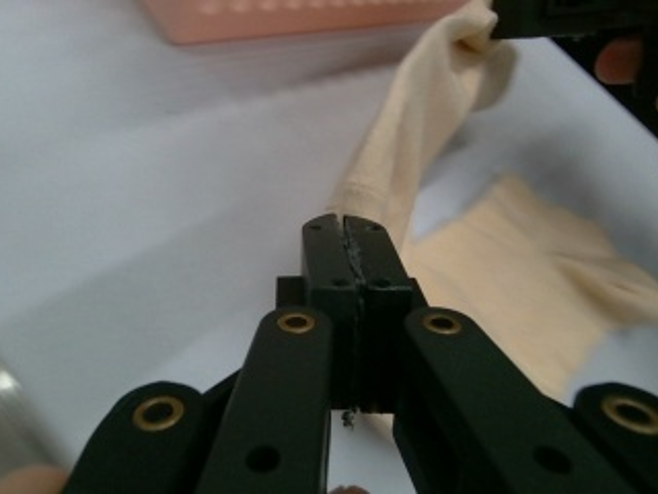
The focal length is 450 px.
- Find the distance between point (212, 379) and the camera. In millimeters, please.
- roughly 125 millimeters
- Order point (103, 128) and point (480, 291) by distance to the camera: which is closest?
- point (103, 128)
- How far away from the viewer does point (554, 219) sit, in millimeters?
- roughly 245 millimeters
